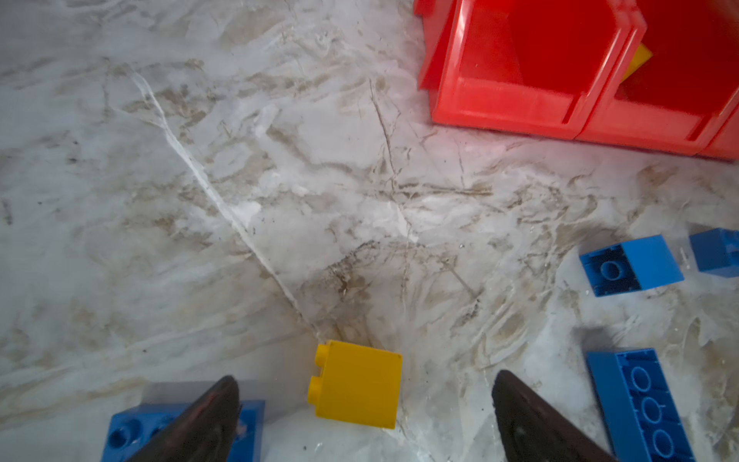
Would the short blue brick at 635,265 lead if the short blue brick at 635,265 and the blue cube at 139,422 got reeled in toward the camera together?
No

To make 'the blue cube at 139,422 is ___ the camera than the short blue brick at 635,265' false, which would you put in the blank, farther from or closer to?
Farther from

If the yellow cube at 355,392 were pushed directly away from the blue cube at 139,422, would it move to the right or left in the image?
Right

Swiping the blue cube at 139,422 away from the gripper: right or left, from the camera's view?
Left

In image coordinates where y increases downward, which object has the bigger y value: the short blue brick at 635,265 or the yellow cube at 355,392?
The yellow cube

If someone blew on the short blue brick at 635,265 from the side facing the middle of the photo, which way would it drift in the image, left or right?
Right

